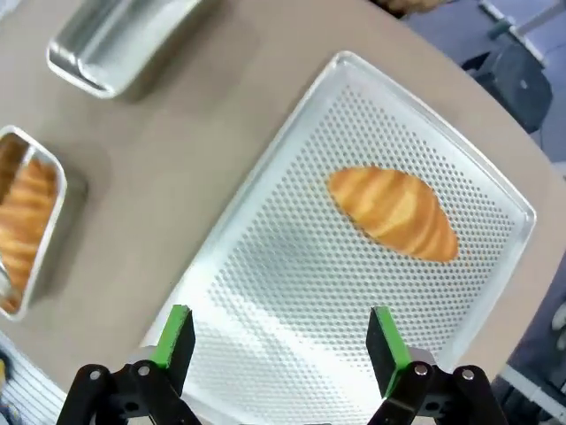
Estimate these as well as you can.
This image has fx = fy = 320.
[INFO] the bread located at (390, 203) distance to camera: 10.2 inches.
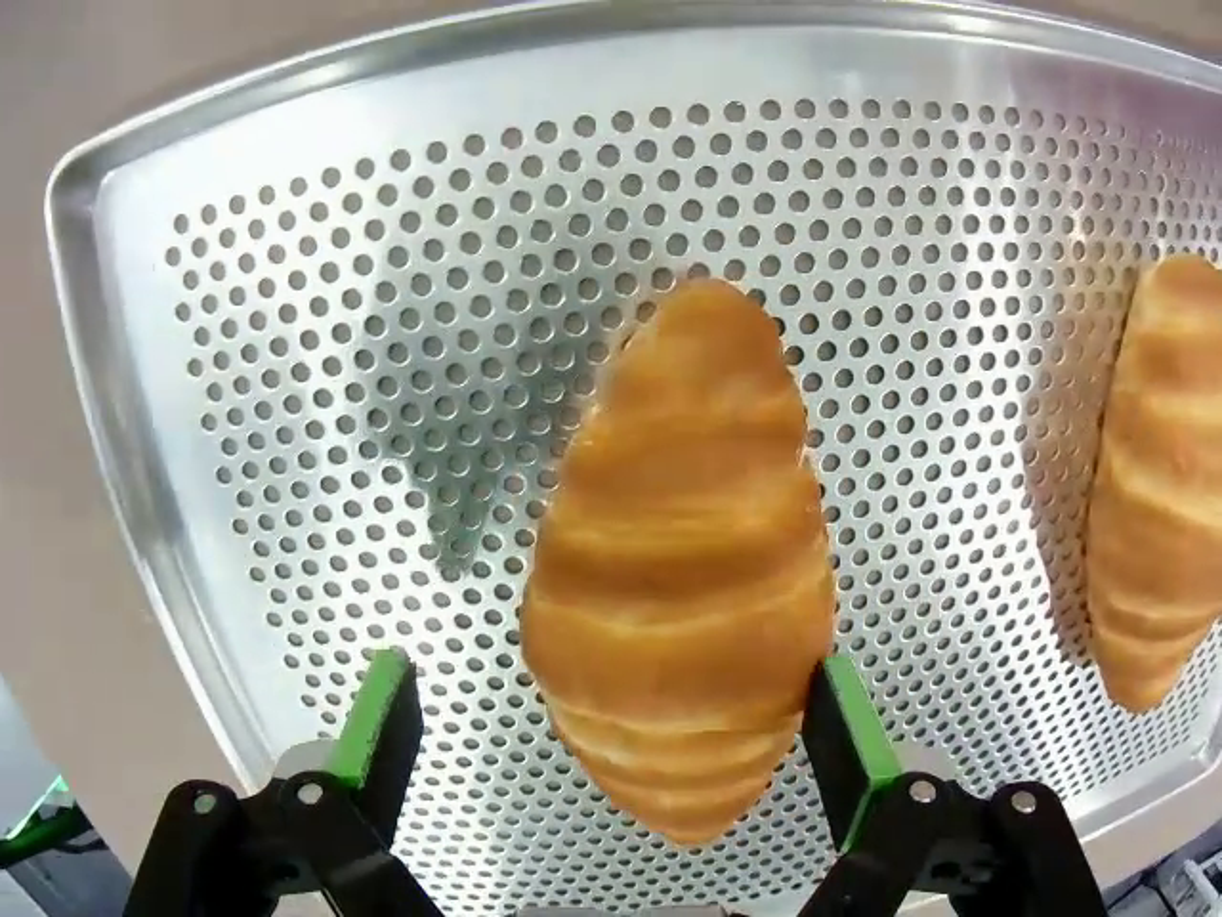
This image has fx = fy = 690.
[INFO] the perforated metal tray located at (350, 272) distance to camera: 5.6 inches.
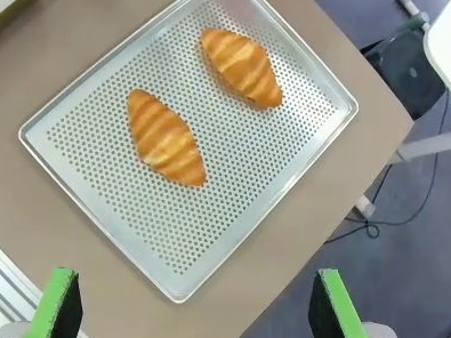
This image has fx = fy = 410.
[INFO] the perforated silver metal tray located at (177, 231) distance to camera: 21.1 inches.
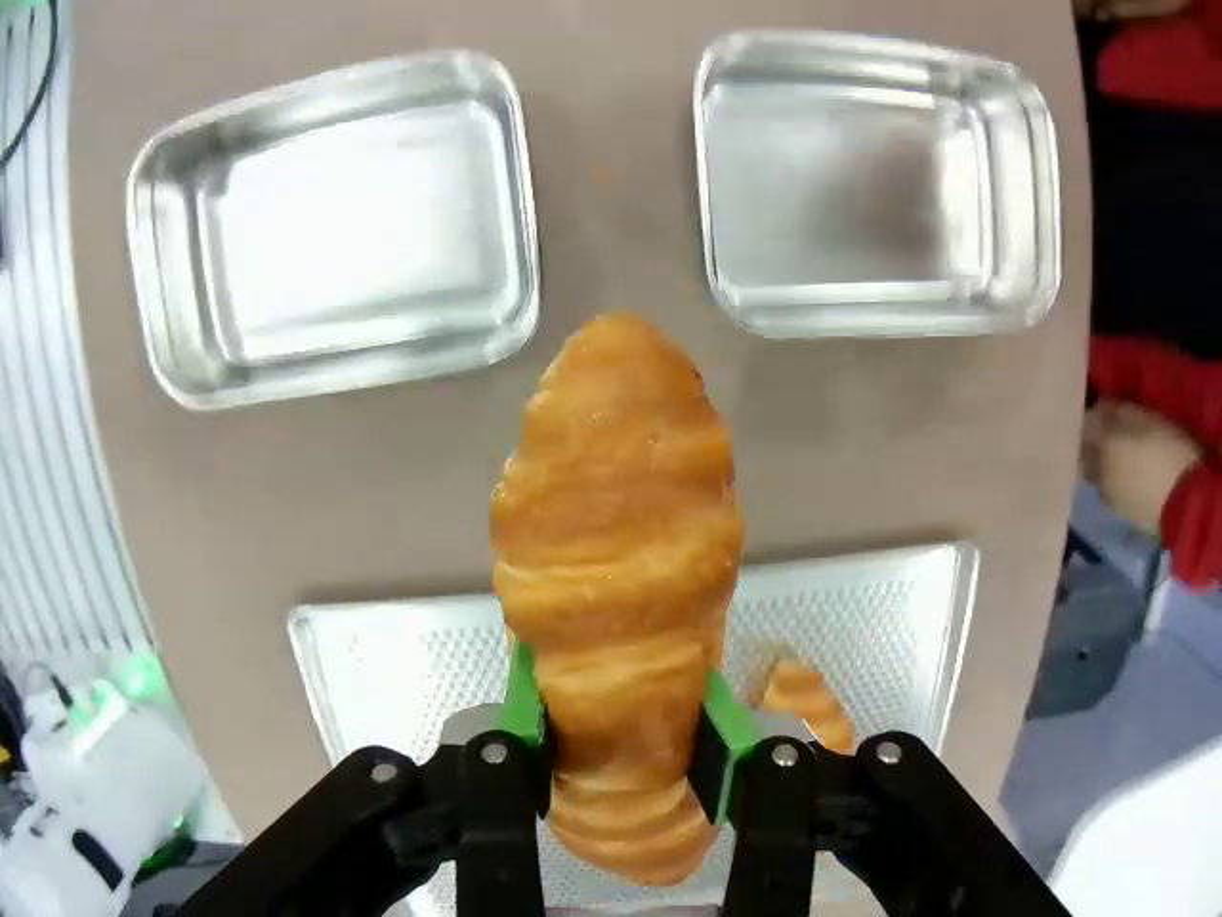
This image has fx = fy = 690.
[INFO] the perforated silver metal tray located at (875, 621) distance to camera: 15.6 inches.
